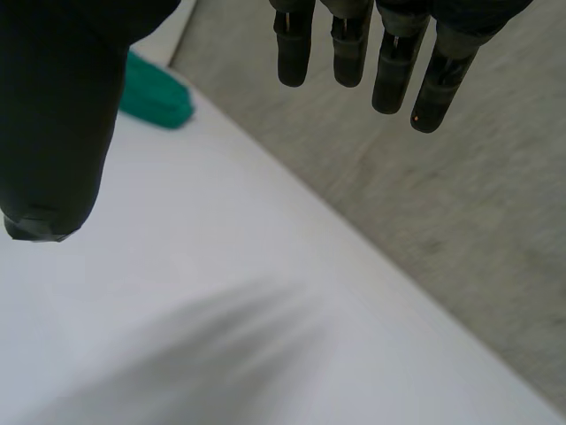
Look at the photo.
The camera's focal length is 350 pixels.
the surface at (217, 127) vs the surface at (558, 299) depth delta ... 206 mm
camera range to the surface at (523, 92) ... 521 mm
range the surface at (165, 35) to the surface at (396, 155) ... 637 mm
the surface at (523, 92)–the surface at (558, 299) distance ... 314 mm
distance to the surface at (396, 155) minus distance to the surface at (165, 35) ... -228 mm
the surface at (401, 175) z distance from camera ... 626 mm
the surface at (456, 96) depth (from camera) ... 571 mm
